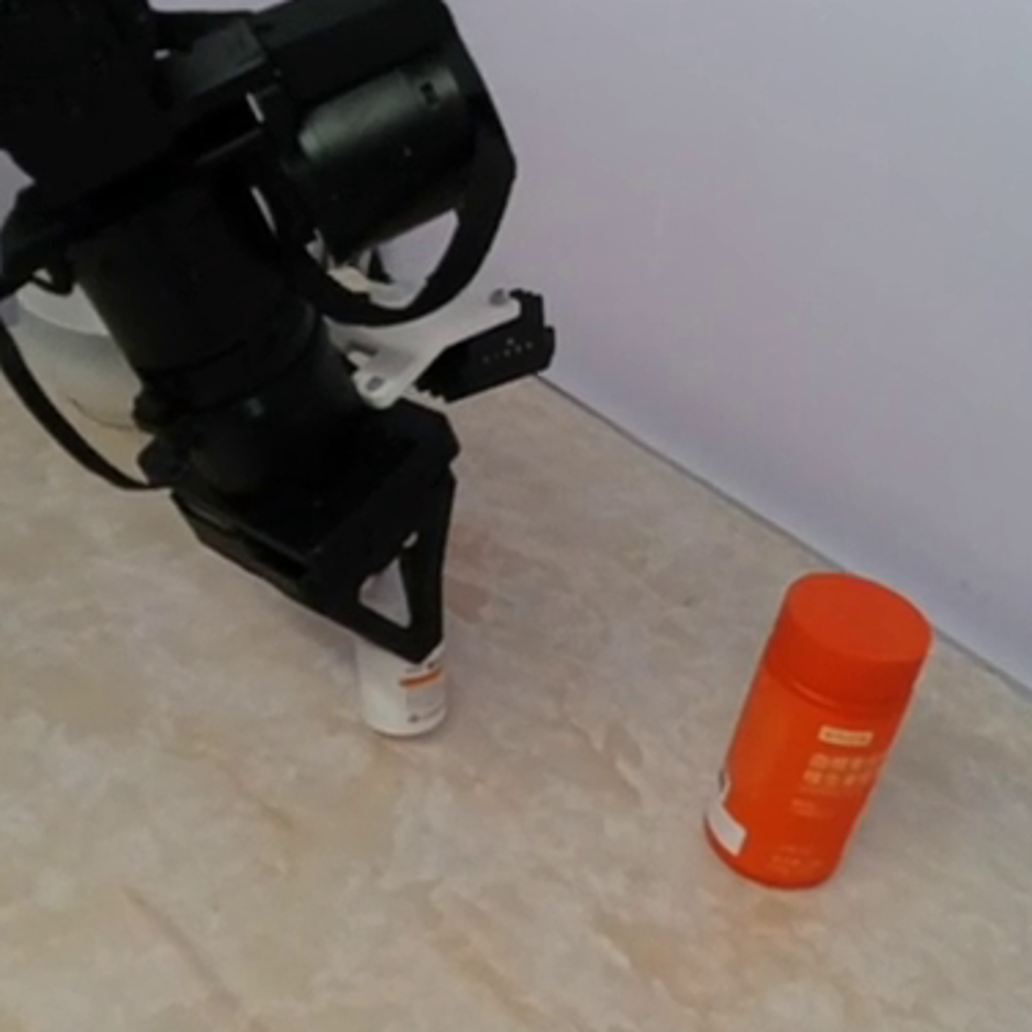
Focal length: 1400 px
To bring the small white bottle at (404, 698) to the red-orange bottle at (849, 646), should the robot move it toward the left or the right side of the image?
right
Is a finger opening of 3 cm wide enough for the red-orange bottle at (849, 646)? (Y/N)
N
